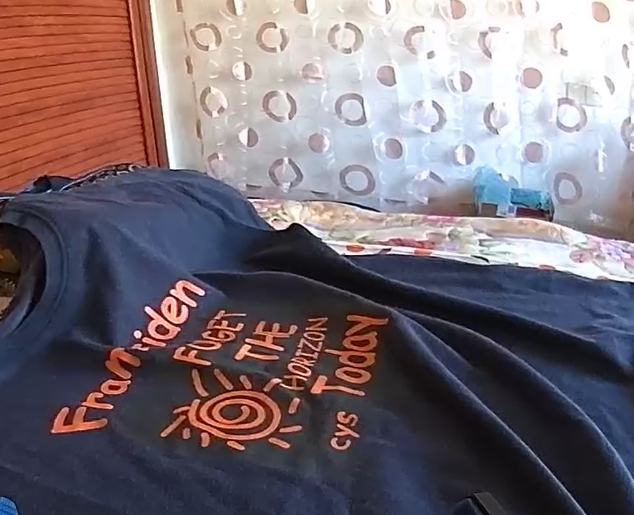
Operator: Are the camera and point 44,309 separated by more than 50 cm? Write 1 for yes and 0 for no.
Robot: 0
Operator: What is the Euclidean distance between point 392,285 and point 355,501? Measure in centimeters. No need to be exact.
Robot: about 26 cm
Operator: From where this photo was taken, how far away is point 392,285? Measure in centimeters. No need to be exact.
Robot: about 48 cm
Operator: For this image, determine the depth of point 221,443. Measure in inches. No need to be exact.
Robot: about 11 in
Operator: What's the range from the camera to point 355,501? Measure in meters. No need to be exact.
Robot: about 0.25 m
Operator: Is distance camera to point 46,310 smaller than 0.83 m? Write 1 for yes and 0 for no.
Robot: 1
